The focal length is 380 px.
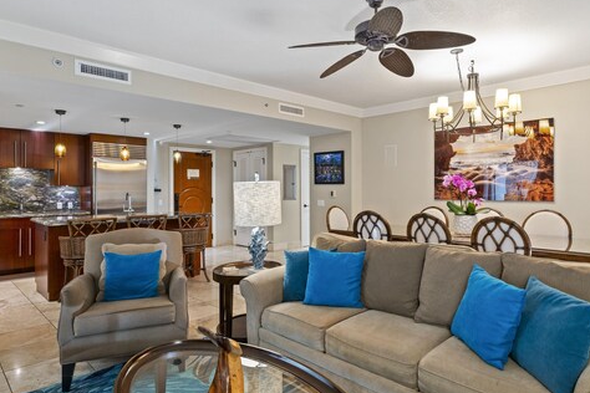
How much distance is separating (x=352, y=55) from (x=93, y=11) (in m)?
1.98

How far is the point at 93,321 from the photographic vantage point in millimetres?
2581

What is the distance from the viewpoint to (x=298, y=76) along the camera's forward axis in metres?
4.42

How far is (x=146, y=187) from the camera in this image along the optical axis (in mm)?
7592

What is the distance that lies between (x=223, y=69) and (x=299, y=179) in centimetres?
460

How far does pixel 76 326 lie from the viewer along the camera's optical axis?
254 centimetres

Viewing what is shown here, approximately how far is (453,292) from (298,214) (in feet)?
21.1

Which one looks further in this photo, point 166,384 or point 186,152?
point 186,152

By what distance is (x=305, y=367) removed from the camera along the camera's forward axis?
161cm

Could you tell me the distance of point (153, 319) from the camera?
2.74 m

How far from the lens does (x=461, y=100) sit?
5.08m

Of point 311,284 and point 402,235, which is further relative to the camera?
point 402,235

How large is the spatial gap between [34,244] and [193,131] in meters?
3.03

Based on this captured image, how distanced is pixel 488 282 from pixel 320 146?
16.2 feet

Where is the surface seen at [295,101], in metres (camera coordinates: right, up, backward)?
(0.01, 1.34, -5.25)

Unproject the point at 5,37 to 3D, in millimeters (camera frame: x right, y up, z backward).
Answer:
(-2324, 1280, -3085)

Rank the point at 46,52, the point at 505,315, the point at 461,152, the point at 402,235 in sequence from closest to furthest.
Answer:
the point at 505,315 < the point at 46,52 < the point at 402,235 < the point at 461,152

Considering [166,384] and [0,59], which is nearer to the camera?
[166,384]

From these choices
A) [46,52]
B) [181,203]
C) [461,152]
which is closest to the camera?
[46,52]

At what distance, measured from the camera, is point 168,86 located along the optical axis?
4.03m

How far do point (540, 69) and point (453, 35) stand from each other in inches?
105

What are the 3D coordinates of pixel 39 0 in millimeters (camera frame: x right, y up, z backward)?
(-1813, 1395, -2708)

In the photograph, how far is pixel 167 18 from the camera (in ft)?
9.69
